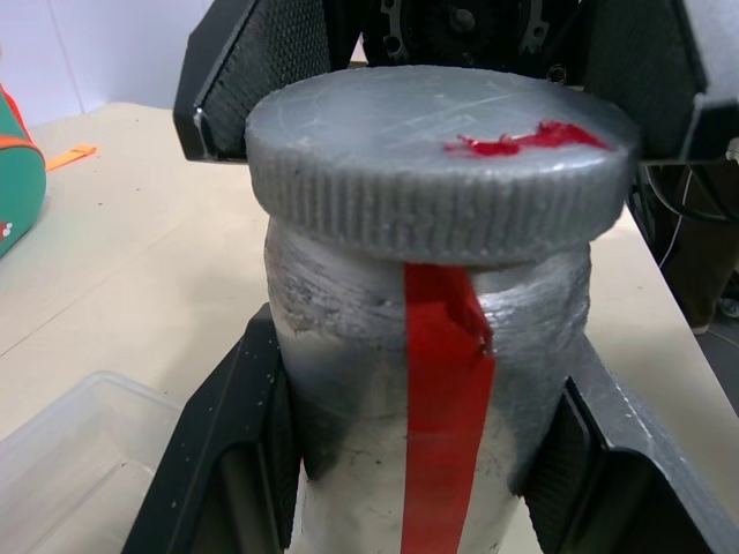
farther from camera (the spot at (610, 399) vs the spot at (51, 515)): The spot at (51, 515)
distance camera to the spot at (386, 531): 7.0cm
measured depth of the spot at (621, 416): 6.0cm
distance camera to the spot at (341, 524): 7.4cm
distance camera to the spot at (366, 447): 6.1cm
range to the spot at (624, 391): 6.4cm
